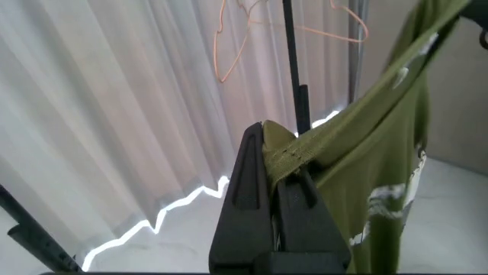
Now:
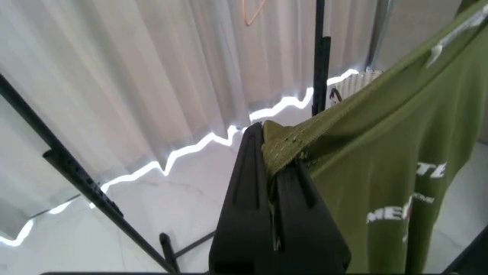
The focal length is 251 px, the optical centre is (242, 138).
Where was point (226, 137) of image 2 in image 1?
[216, 189]
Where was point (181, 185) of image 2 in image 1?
[172, 245]
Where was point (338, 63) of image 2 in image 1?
[321, 106]
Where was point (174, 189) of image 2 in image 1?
[165, 250]
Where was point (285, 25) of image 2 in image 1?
[265, 75]
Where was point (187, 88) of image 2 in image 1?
[174, 143]
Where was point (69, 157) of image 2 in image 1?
[39, 231]
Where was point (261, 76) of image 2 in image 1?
[247, 124]
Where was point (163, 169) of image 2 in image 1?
[153, 227]
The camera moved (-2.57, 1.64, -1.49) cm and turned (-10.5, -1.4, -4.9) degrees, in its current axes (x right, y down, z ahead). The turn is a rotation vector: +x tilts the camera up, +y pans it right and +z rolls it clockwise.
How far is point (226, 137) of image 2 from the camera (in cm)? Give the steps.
Same point in image 1: (216, 189)
Lens distortion: small
Without the rotation = (216, 189) rotated by (10.5, 1.4, 4.9) degrees = (220, 140)
Parallax in x = 220 − 226 = -6 px, too small to triangulate
Estimated depth ≈ 154.8 cm
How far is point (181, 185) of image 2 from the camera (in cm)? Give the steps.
Same point in image 1: (172, 245)
Lens distortion: small
Without the rotation = (172, 245) rotated by (10.5, 1.4, 4.9) degrees = (176, 188)
Parallax in x = 176 − 181 = -5 px, too small to triangulate
Estimated depth ≈ 135.6 cm
